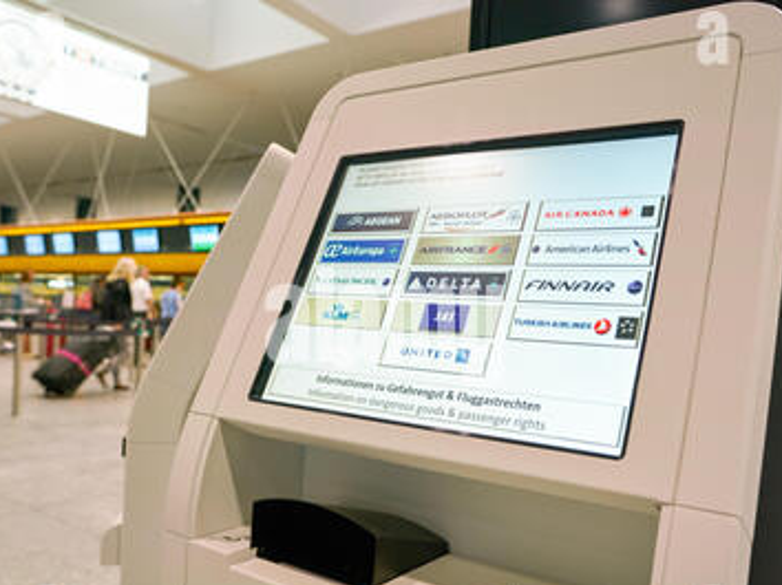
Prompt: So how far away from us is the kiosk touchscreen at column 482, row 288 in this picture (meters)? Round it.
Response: Roughly 0.78 meters from the viewpoint.

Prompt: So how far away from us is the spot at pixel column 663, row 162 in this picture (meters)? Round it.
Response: Roughly 0.73 meters from the viewpoint.

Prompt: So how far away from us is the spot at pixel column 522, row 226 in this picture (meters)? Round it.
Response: Roughly 0.78 meters from the viewpoint.

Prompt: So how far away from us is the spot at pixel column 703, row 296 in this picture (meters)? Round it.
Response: Roughly 0.67 meters from the viewpoint.

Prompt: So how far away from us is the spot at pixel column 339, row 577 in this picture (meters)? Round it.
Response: Roughly 0.78 meters from the viewpoint.

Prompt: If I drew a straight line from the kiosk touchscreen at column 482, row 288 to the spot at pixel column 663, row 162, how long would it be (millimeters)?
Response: That's roughly 199 millimeters.

